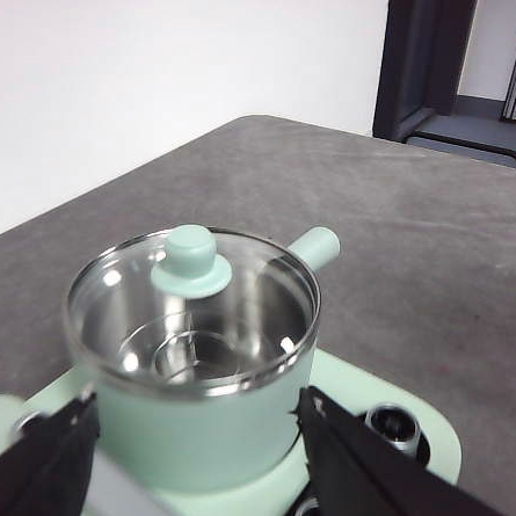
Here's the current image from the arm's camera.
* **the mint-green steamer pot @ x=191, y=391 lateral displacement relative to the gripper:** Left by 0.2 inches
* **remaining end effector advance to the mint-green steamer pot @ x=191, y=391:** 5.0 inches
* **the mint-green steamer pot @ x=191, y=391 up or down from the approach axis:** Down
